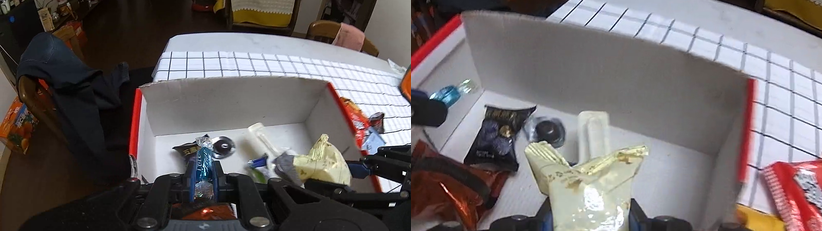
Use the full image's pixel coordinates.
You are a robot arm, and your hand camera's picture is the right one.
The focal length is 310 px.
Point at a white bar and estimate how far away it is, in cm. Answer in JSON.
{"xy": [594, 133], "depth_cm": 25.9}
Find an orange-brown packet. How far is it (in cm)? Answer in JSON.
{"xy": [441, 195], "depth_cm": 22.2}
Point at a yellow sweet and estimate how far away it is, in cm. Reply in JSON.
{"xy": [764, 226], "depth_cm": 22.2}
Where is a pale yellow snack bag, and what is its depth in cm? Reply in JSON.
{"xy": [586, 207], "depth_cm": 12.7}
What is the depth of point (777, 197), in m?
0.248
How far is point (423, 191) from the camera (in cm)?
22.1
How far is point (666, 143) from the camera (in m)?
0.301
